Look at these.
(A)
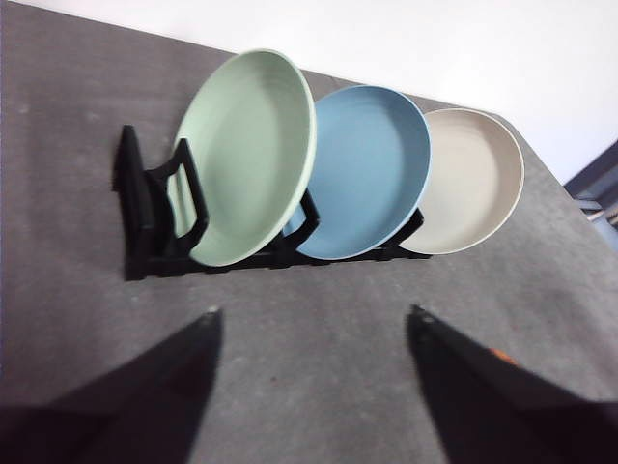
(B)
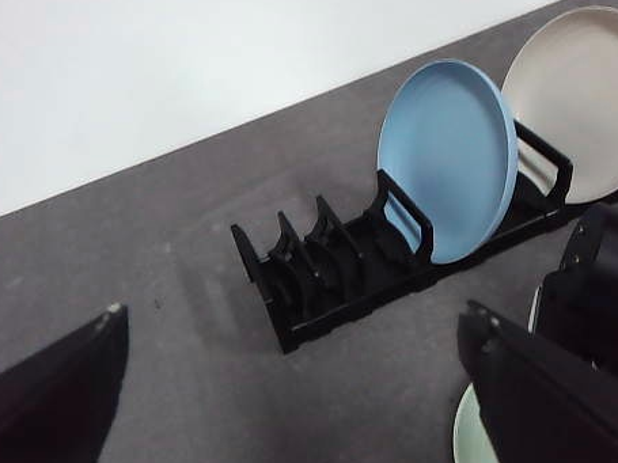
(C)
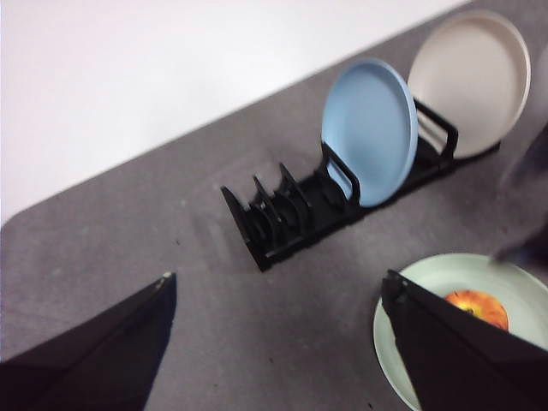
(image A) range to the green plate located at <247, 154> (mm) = 430
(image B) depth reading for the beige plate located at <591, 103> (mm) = 637
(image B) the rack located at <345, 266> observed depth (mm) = 647
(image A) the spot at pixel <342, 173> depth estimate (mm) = 503
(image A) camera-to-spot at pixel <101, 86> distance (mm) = 540
